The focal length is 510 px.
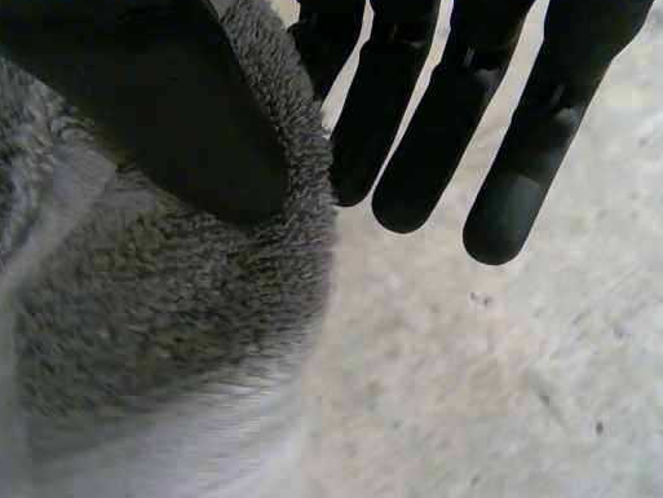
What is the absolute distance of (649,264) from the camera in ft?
2.04

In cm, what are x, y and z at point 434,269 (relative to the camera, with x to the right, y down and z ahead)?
(12.8, 2.6, 62.7)

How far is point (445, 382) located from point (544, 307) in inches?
6.01

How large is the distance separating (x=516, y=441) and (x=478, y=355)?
0.10 meters

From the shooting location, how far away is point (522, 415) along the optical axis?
1.856 feet

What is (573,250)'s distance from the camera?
0.63 meters

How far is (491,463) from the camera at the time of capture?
1.805ft

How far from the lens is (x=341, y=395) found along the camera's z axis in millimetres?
579

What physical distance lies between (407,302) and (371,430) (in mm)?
153

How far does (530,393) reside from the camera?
1.881 ft

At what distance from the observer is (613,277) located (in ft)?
2.02

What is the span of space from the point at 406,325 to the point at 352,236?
5.16 inches

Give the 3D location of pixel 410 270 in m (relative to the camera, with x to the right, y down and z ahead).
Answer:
(0.097, 0.027, 0.627)

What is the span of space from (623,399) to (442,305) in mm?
225

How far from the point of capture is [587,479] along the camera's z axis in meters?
0.54

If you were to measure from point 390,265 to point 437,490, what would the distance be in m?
0.26

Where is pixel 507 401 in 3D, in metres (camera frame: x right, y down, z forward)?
(0.199, 0.172, 0.571)

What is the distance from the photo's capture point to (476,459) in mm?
552
